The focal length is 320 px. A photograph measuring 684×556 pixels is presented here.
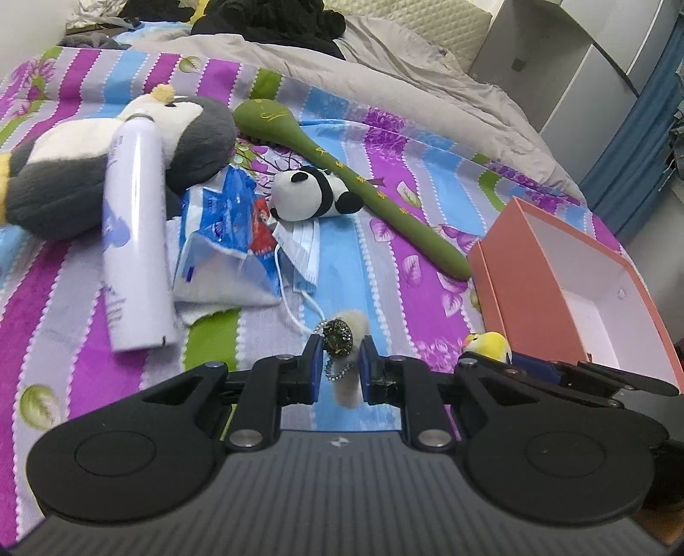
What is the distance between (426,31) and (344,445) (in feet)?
6.543

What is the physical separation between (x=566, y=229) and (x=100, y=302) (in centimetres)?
58.0

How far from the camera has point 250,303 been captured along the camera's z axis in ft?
0.911

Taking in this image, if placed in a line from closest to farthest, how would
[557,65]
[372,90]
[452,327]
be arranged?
[452,327], [372,90], [557,65]

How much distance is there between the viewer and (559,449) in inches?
1.80

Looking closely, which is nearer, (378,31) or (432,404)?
(432,404)

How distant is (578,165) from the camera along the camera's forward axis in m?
1.763

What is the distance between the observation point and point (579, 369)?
16.2cm

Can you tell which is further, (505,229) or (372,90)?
(372,90)

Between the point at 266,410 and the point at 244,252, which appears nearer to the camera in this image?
the point at 266,410

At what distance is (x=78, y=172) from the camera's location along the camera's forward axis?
204 mm

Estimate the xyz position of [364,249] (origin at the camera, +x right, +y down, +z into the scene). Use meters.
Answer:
(0.027, -0.024, 0.374)

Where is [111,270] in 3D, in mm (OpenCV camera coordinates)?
(-173, 1, 197)

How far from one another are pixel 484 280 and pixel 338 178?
0.239 meters

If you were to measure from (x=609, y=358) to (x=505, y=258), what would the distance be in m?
0.322

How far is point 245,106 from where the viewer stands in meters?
0.454

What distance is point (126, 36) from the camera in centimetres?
75.6

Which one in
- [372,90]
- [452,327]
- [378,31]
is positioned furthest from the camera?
[378,31]

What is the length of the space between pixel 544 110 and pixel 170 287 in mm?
2136

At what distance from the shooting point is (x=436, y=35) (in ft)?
4.673

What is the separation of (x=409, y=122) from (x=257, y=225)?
41.9 centimetres

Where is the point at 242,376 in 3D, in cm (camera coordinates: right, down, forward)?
(-3.0, 3.3, 9.1)

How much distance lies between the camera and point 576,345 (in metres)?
0.214
